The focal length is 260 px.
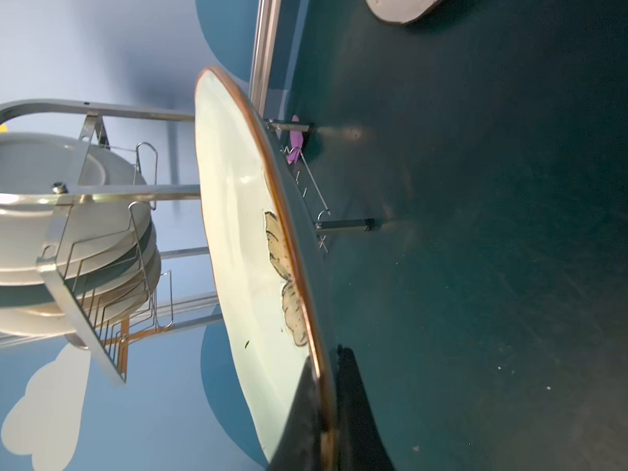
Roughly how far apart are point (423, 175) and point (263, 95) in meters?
0.368

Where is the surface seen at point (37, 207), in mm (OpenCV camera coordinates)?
(-258, -25, 251)

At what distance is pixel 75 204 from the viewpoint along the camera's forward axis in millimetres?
263

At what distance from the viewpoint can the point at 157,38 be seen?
1.425 feet

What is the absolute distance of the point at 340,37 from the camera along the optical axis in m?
0.370

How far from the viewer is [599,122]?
0.150 m

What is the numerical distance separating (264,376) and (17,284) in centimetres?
24.9

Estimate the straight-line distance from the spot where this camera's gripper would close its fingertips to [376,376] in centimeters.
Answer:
32.1

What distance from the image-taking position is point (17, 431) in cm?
71.8

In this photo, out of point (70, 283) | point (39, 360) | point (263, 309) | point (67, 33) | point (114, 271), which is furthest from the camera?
point (39, 360)

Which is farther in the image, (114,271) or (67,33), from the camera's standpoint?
(67,33)

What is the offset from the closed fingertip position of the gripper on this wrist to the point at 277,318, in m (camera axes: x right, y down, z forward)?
(-0.023, 0.003, 0.069)

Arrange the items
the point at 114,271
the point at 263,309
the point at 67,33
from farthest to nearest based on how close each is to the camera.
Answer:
the point at 67,33 → the point at 114,271 → the point at 263,309

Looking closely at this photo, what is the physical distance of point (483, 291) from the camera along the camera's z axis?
0.744 ft

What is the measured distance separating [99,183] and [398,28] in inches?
14.62

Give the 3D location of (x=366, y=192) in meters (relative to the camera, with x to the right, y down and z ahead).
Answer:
(0.071, -0.055, 0.353)

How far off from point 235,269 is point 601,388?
250 millimetres

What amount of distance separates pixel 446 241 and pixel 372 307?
0.151 meters

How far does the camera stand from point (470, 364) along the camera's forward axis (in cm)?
24.7

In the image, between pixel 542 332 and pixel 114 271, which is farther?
pixel 114 271

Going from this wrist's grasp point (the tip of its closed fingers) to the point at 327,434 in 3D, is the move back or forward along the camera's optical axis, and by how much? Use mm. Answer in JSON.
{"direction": "back", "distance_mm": 30}

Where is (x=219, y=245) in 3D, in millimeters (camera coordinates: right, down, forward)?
(-74, 6, 212)

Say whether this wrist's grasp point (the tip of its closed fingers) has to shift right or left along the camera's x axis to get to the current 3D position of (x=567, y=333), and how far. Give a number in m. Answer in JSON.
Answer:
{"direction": "right", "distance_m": 0.170}

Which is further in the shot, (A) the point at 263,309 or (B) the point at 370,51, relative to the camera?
(B) the point at 370,51

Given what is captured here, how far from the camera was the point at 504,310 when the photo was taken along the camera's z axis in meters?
0.213

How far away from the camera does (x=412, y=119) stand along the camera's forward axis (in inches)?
10.68

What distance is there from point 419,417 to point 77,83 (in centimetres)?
69.8
